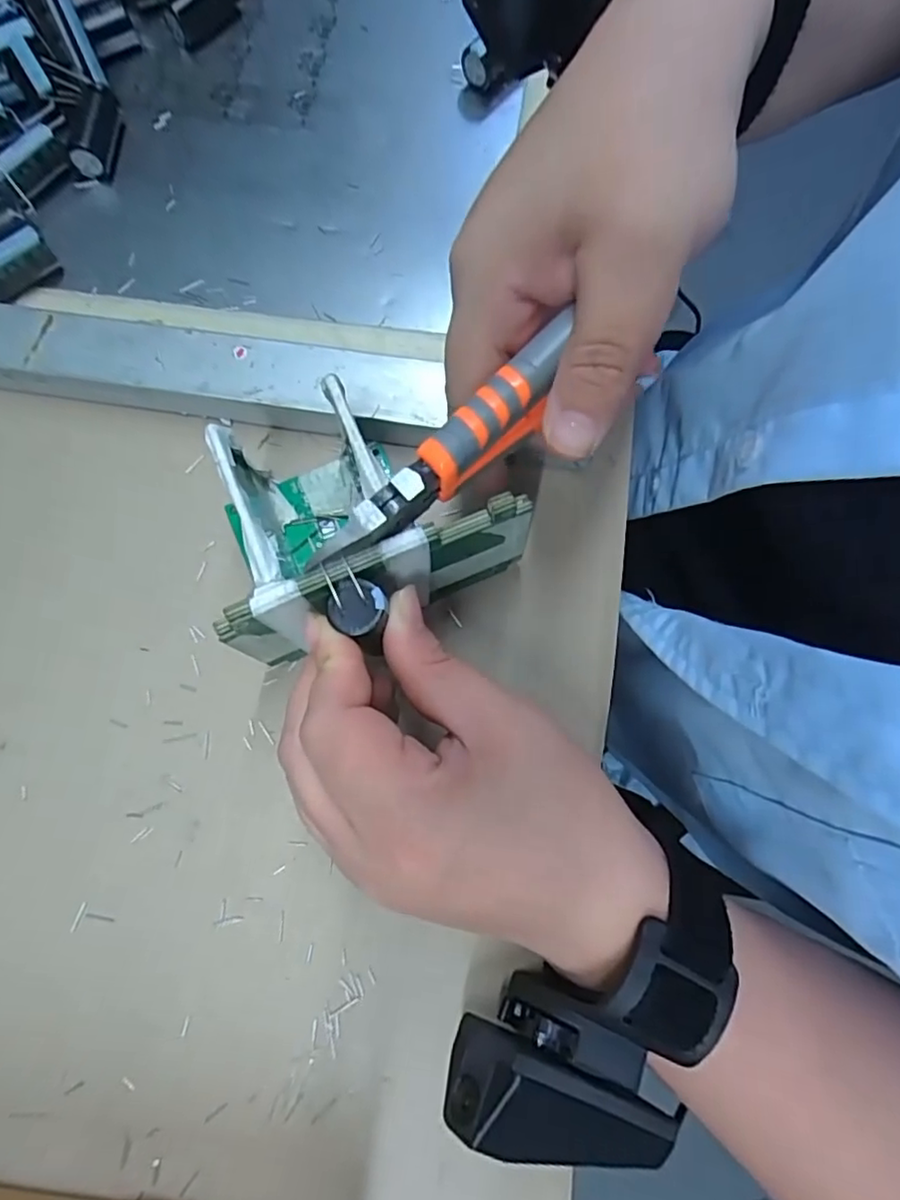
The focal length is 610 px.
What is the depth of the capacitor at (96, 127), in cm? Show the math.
Opposite edges: (98, 86), (91, 180)
True size ≈ 4.5 cm
Apparent size = sqrt((98 - 91)^2 + (180 - 86)^2) = 94 px
Depth = focal length * true size / apparent size = 610 * 4.5 / 94 = 29.2 cm
